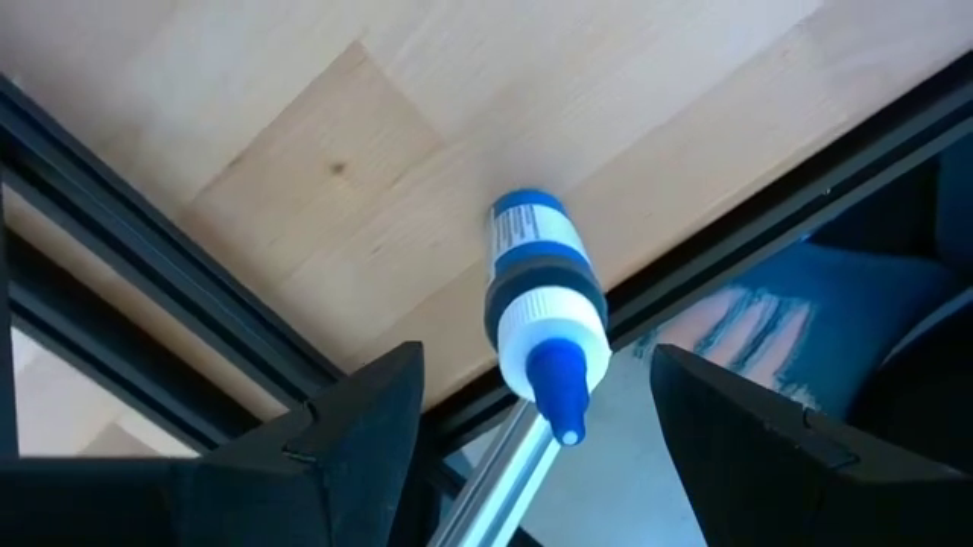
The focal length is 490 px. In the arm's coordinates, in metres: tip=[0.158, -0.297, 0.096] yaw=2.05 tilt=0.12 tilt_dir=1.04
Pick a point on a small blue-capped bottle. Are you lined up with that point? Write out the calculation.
Small blue-capped bottle: at (545, 318)
Going straight down, the gripper lands at: (532, 349)
Error right in the image: about 0.003 m
Error up in the image: about 0.006 m
Image right, in the arm's axes = (cos(yaw), sin(yaw)) = (cos(2.05), sin(2.05)) = (-0.461, 0.887)
Image up, in the arm's axes = (-sin(yaw), cos(yaw)) = (-0.887, -0.461)
Move = error right * image right + error up * image up = 0.003 * (-0.461, 0.887) + 0.006 * (-0.887, -0.461) = (-0.007, 0.000) m
Goal = tip + move = (0.158, -0.297) + (-0.007, 0.000) = (0.151, -0.297) m
Distance to move = sqrt((-0.007)^2 + 0.000^2) = 0.007 m
Lined up (within 0.02 m)? 0.007 < 0.02, so yes
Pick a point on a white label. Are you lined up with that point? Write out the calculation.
White label: at (525, 225)
Going straight down, the gripper lands at: (532, 349)
Error right in the image: about 0.005 m
Error up in the image: about 0.011 m
Image right, in the arm's axes = (cos(yaw), sin(yaw)) = (cos(2.05), sin(2.05)) = (-0.461, 0.887)
Image up, in the arm's axes = (-sin(yaw), cos(yaw)) = (-0.887, -0.461)
Move = error right * image right + error up * image up = 0.005 * (-0.461, 0.887) + 0.011 * (-0.887, -0.461) = (-0.012, -0.001) m
Goal = tip + move = (0.158, -0.297) + (-0.012, -0.001) = (0.146, -0.298) m
Distance to move = sqrt((-0.012)^2 + (-0.001)^2) = 0.012 m
Lined up (within 0.02 m)? 0.012 < 0.02, so yes
